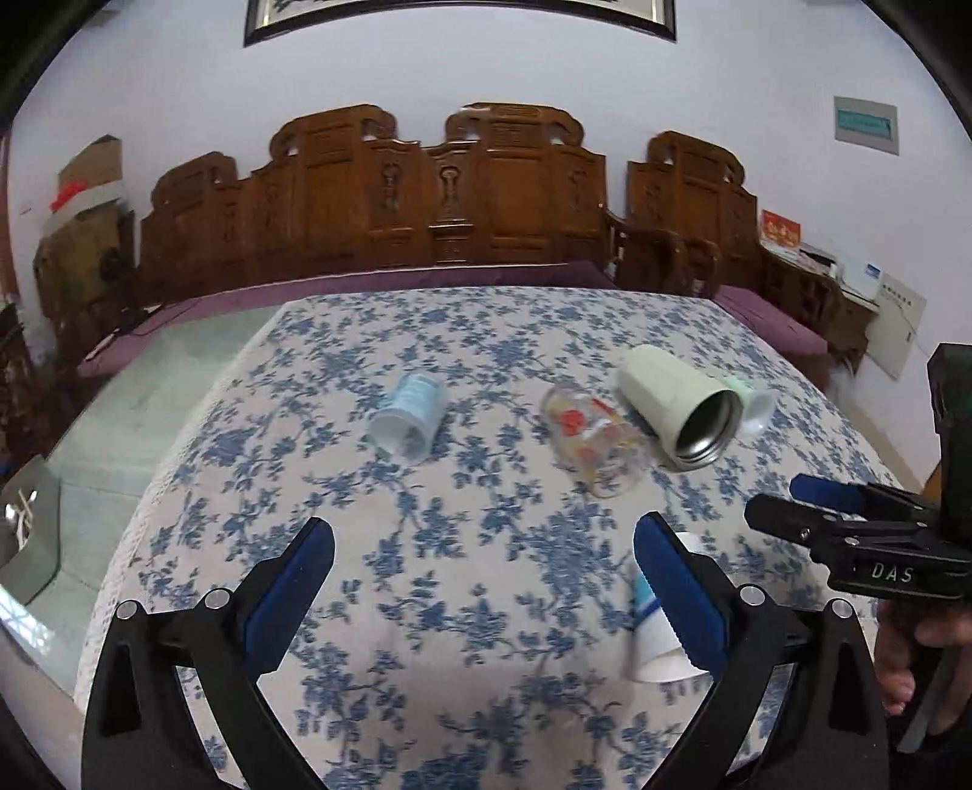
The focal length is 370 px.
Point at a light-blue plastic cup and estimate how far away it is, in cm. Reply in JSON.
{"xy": [407, 415], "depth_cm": 31.2}
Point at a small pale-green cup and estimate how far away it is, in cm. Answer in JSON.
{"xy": [752, 405], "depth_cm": 35.3}
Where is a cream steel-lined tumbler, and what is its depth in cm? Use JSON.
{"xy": [680, 407], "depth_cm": 29.9}
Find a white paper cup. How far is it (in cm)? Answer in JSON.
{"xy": [655, 632], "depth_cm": 19.1}
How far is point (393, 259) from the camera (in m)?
1.263
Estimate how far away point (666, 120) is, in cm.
105.5
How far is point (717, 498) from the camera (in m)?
0.299
